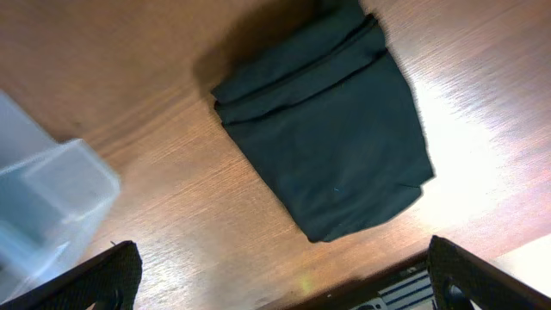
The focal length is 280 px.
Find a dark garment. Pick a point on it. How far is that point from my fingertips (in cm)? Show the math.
Where the fingertips would meet: at (272, 256), depth ≈ 9.5 cm
Dark garment: at (314, 107), depth ≈ 26.2 cm
Forward = object depth − fingertip depth = 26.2 − 9.5 = 16.7 cm
Right of the fingertips ≈ 3.9 cm
Down from the fingertips ≈ -7.9 cm
Distance = √(forward² + right² + down²) = √(16.7² + 3.9² + (-7.9)²) = 18.9 cm
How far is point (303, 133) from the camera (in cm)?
27.3
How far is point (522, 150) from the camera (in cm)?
32.0
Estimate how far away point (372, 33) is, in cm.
23.9
